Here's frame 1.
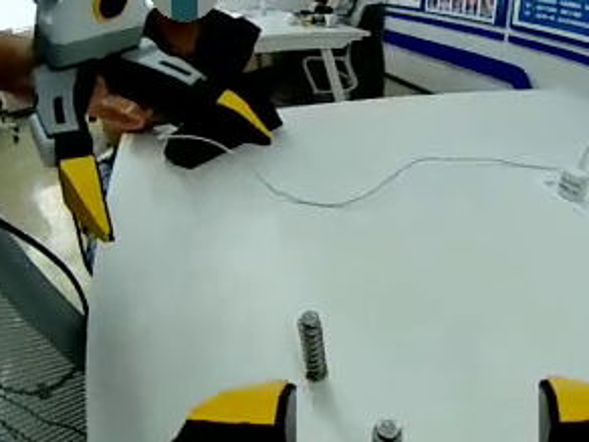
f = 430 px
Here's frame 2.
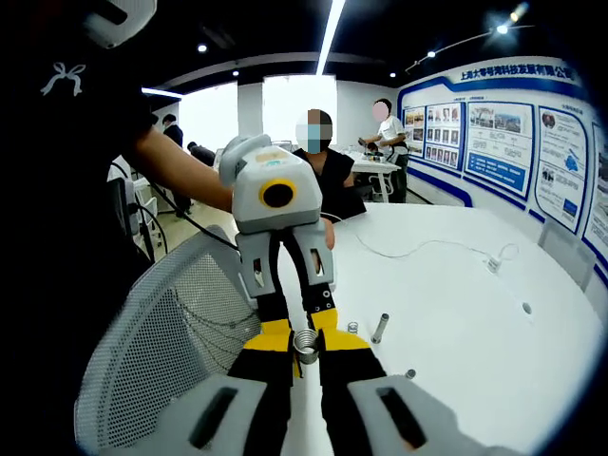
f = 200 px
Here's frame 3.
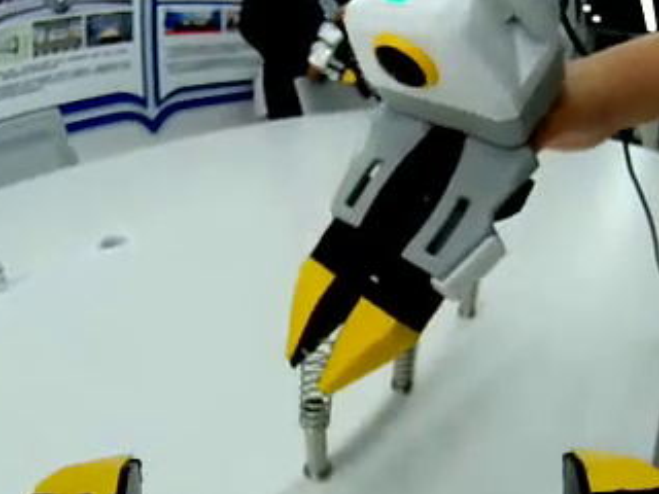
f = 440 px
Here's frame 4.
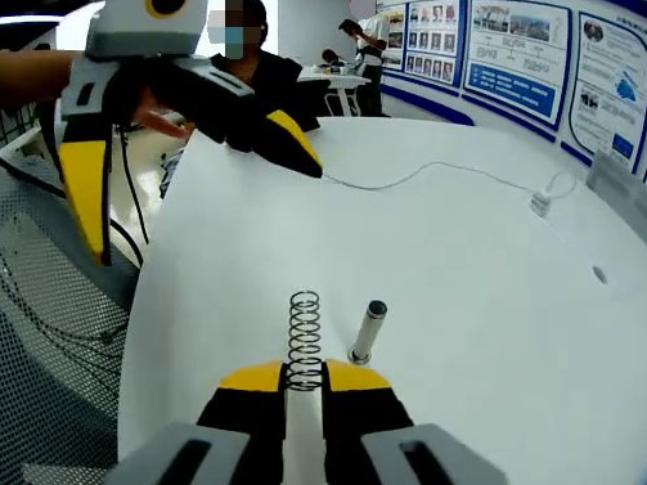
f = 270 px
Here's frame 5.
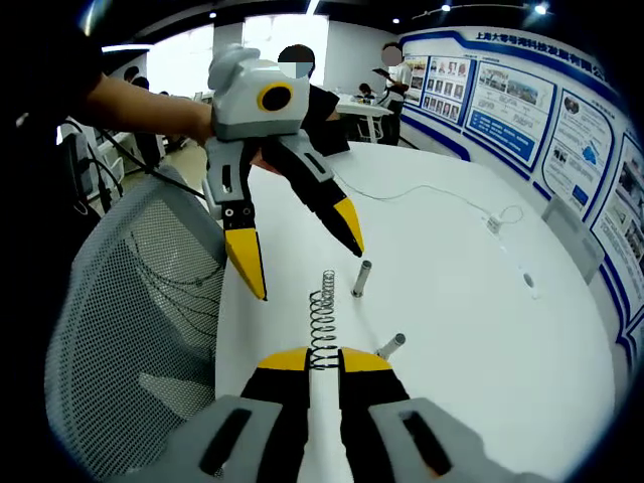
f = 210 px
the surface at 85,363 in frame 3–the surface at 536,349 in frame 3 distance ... 374 millimetres
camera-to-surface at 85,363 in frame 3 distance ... 311 millimetres
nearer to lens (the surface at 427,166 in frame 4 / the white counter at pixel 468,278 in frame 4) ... the white counter at pixel 468,278 in frame 4
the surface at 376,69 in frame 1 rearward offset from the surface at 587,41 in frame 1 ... 649 millimetres
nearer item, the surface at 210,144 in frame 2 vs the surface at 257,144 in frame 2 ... the surface at 257,144 in frame 2
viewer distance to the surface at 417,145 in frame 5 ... 3262 millimetres
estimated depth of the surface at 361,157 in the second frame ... 2619 millimetres
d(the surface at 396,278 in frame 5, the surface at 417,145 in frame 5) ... 3856 millimetres
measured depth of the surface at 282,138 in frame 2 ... 4156 millimetres
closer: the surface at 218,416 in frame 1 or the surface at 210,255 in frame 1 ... the surface at 218,416 in frame 1
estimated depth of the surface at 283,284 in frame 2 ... 393 millimetres
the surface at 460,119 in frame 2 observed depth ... 1909 millimetres
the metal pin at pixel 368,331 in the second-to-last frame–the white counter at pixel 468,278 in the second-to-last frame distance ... 154 millimetres
